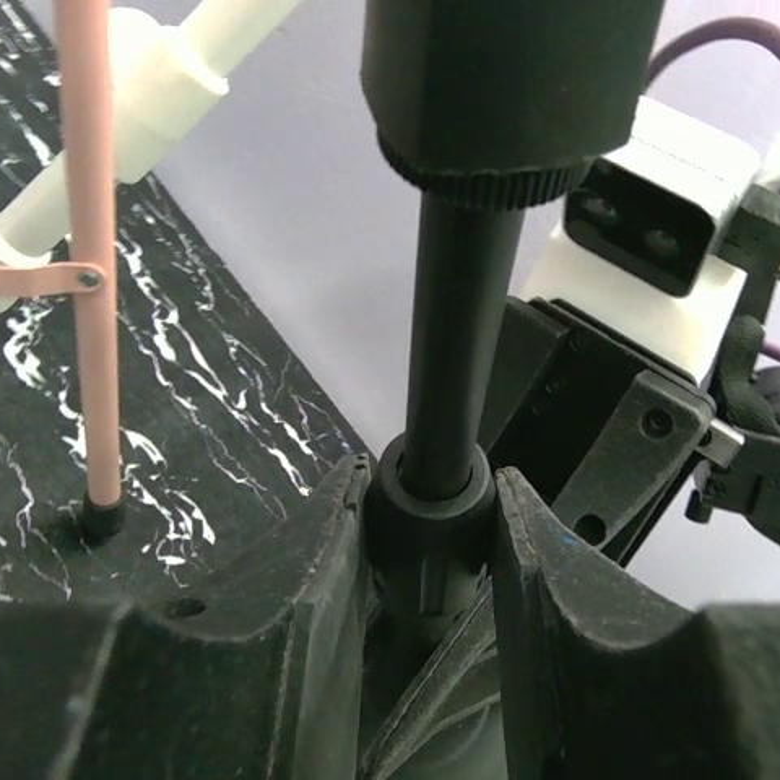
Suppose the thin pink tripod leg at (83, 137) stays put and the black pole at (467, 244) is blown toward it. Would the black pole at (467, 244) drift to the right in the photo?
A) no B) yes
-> A
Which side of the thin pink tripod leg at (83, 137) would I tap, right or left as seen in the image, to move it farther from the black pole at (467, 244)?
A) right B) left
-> A
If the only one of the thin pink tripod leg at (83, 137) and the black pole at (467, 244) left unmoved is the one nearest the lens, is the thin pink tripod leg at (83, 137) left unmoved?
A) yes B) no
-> B
